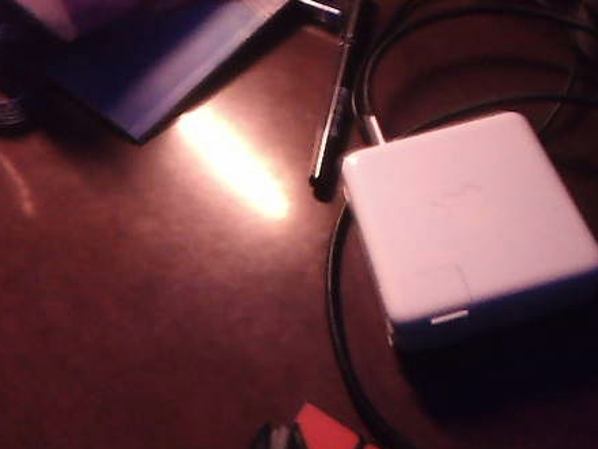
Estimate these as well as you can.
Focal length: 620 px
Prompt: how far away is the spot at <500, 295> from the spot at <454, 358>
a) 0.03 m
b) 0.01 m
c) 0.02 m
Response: a)

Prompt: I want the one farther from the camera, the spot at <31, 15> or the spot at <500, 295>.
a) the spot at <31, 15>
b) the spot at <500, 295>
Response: a)

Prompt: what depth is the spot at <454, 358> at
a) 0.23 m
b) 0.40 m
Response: a)

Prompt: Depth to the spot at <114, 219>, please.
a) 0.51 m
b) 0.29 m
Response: b)

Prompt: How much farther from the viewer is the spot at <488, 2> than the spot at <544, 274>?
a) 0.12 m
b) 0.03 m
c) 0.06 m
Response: a)

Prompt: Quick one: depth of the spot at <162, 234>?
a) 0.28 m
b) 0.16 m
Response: a)

